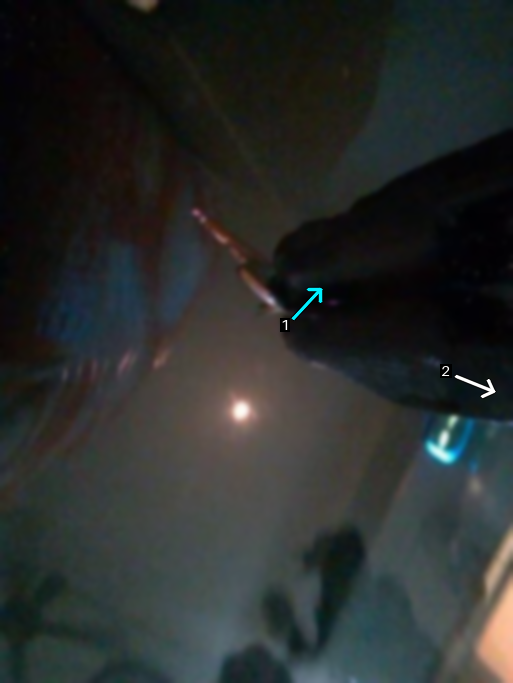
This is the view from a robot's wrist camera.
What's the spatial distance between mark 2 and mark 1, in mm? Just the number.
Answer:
34
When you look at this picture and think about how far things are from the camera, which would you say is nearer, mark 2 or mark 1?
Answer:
mark 2
